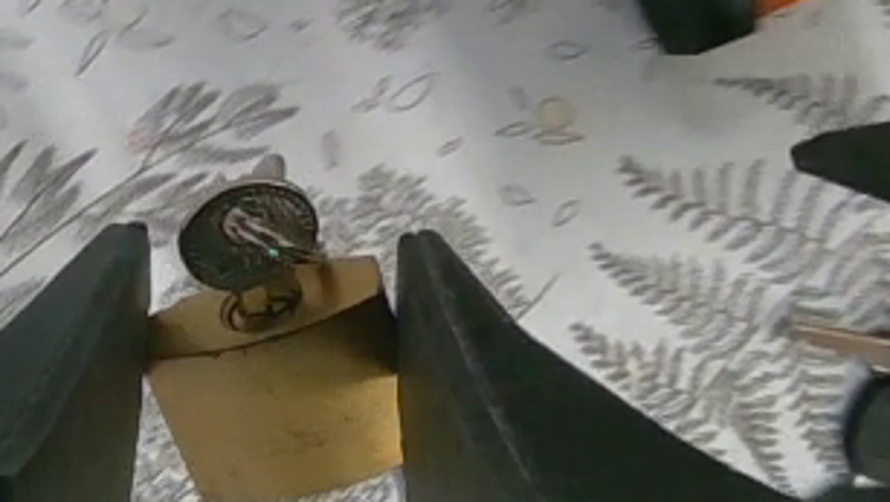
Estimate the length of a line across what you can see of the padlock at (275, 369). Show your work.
True size: about 2.6 cm
Endpoints: (256, 289), (307, 495)
Size in pixels = sqrt((307 - 256)^2 + (495 - 289)^2) = 212 px
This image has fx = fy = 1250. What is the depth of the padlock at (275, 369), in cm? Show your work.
Depth = focal length * true size / size in pixels = 1250 * 2.6 / 212 = 15.3 cm
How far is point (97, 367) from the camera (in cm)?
10.3
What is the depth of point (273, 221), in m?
0.149
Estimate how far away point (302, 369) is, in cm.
14.3
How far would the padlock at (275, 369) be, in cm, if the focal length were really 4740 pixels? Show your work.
Depth = focal length * true size / size in pixels = 4740 * 2.6 / 212 = 58.1 cm
